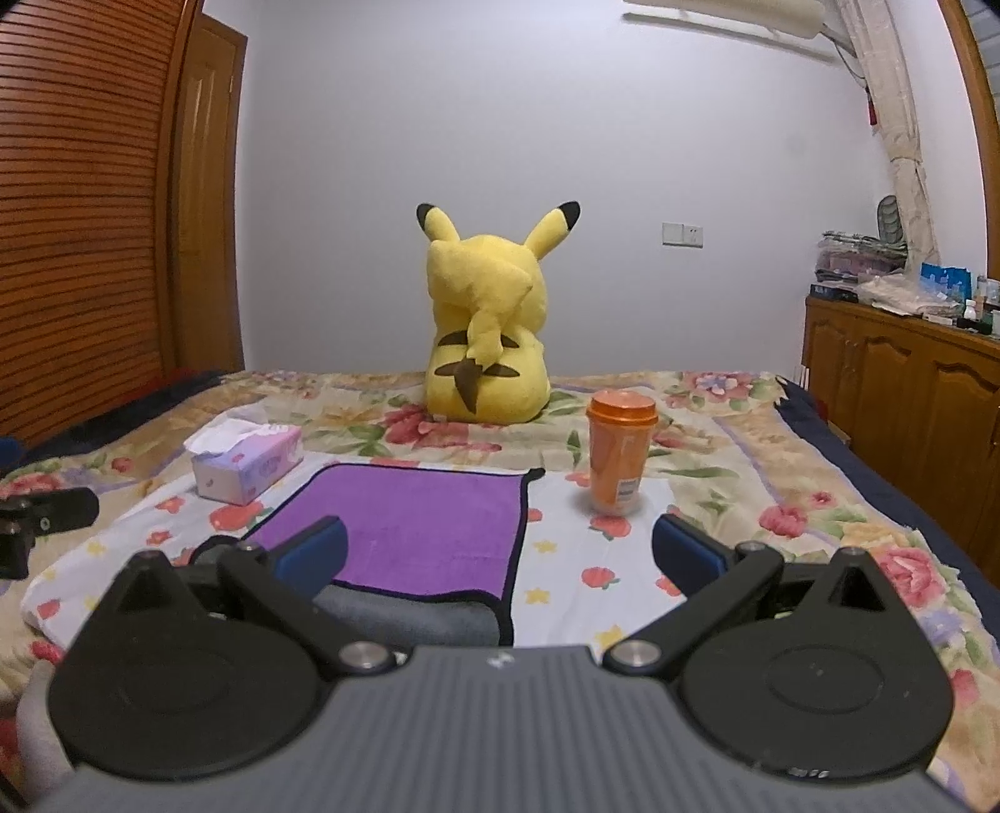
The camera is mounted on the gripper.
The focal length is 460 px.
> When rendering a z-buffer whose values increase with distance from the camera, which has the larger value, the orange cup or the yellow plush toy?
the yellow plush toy
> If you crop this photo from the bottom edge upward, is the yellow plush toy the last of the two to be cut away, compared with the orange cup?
yes
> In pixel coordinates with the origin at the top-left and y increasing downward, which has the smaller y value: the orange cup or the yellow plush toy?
the yellow plush toy
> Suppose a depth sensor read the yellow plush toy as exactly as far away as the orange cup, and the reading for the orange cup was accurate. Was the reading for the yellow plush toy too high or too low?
too low
